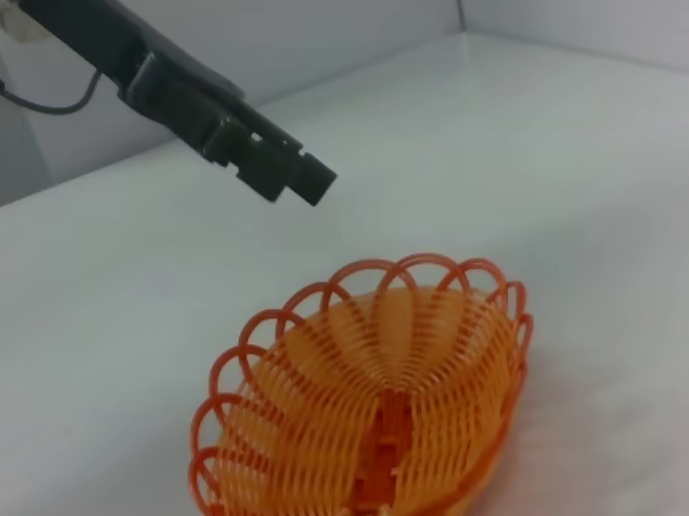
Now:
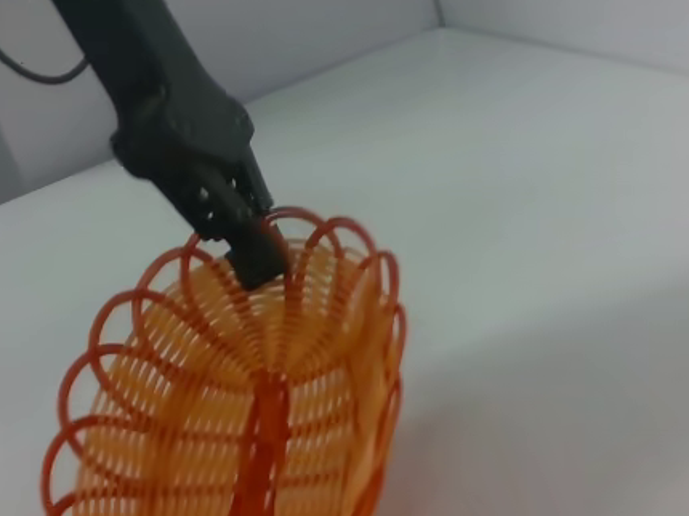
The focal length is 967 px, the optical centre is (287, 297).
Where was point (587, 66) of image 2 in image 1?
[610, 68]
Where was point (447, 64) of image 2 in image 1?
[471, 67]
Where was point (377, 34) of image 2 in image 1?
[400, 37]
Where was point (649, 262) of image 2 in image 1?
[676, 247]
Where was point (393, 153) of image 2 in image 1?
[418, 148]
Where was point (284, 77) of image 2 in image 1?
[308, 78]
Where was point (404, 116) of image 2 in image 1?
[428, 114]
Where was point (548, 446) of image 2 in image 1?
[579, 417]
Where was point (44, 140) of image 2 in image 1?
[70, 135]
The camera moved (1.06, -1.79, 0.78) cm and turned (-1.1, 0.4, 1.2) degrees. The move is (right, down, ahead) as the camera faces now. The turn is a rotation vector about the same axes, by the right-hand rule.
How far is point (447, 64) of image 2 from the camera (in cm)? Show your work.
In image 1: (471, 67)
Lens distortion: small
Corrected for the turn = (471, 67) rotated by (1.1, -0.4, -1.2) degrees = (460, 44)
Parallax in y = 44 − 64 = -20 px
Pixels from centre = 44 − 297 = -253 px
Depth = (focal length × move down − pixels from centre × move ahead) / parallax = (967 × (-1.79) − (-253) × 0.78) / (-20) = (-1730.93 − (-197.34)) / (-20) = -1533.59 / (-20) = 76.7 cm
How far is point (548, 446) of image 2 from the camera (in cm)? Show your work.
In image 1: (579, 417)
Lens distortion: small
Corrected for the turn = (579, 417) rotated by (1.1, -0.4, -1.2) degrees = (573, 392)
Parallax in y = 392 − 446 = -54 px
Pixels from centre = 392 − 297 = 95 px
Depth = (focal length × move down − pixels from centre × move ahead) / parallax = (967 × (-1.79) − 95 × 0.78) / (-54) = (-1730.93 − 74.1) / (-54) = -1805.03 / (-54) = 33.4 cm
